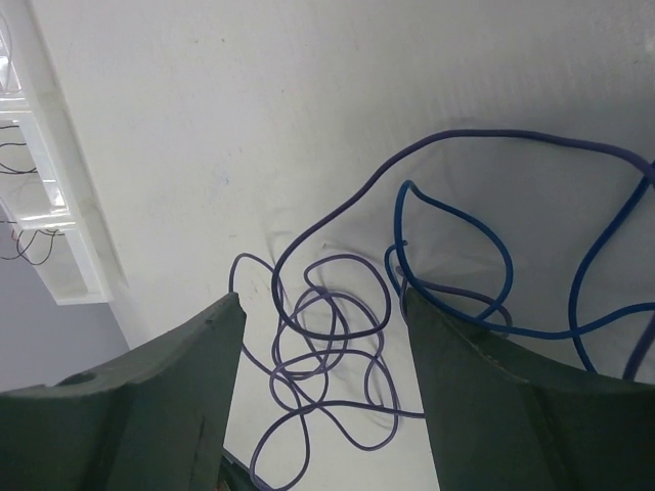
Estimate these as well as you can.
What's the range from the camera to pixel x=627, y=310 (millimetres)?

95

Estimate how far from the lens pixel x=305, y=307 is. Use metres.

0.211

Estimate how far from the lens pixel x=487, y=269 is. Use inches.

4.8

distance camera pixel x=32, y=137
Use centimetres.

39.2

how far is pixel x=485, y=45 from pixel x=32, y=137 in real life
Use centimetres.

44.8

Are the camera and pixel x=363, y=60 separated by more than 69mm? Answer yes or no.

Yes.

